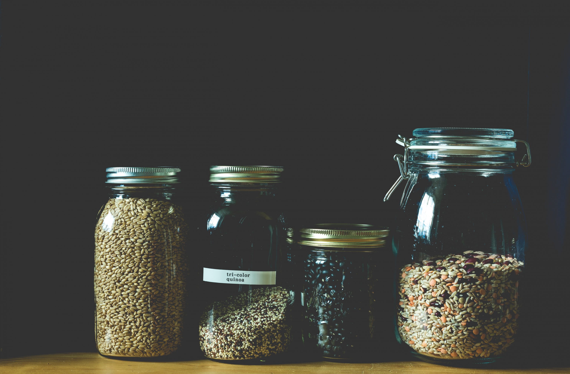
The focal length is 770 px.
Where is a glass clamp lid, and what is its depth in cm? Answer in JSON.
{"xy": [458, 149], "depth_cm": 72.7}
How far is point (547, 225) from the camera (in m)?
0.80
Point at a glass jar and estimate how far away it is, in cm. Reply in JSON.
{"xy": [458, 244], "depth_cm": 73.1}
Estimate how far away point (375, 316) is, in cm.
73.7
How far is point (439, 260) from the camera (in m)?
0.72
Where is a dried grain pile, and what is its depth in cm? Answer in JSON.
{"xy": [139, 277], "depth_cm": 72.3}
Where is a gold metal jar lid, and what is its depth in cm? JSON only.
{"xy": [343, 236], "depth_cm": 72.1}
